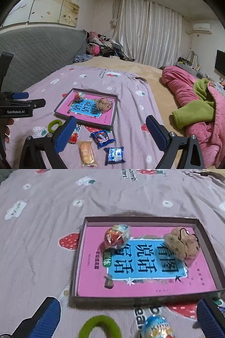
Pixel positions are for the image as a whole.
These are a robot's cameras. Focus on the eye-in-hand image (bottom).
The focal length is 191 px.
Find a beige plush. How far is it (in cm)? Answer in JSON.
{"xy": [181, 244], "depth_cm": 41.1}
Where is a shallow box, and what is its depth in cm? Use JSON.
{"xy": [215, 266], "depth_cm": 40.3}
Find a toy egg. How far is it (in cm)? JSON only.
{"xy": [117, 235], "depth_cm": 41.0}
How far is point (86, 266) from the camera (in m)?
0.40
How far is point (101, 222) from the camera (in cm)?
48.8
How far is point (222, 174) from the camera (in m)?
0.87
